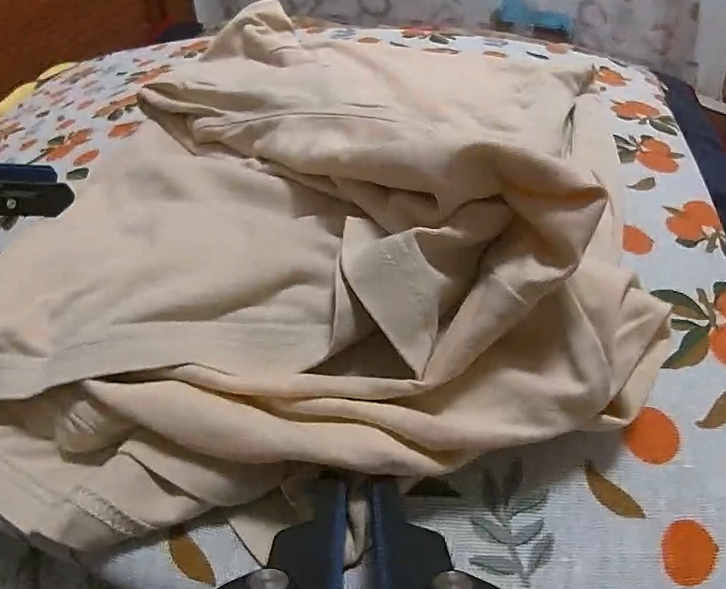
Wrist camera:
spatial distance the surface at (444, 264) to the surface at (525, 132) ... 13.8 cm
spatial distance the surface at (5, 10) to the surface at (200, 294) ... 116.6 cm
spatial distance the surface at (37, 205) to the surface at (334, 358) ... 19.6 cm
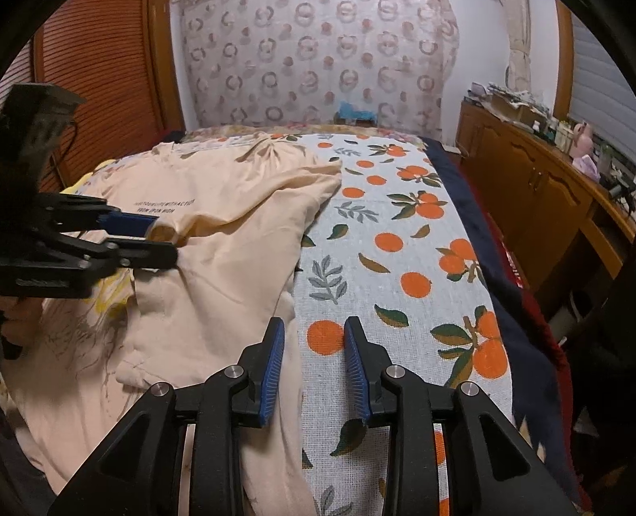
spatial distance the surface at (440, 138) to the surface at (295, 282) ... 222.1 cm
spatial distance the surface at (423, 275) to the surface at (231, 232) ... 13.7 cm
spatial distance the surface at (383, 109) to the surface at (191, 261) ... 208.4 cm
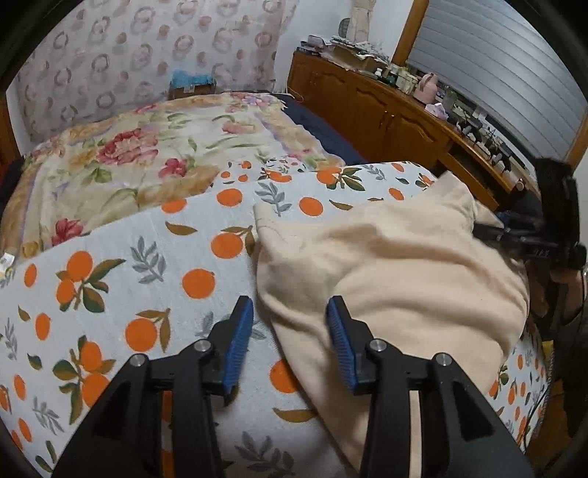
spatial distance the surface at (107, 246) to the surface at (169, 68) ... 179.0 cm
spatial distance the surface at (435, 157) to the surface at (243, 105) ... 102.6 cm
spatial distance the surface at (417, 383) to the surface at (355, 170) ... 22.1 cm
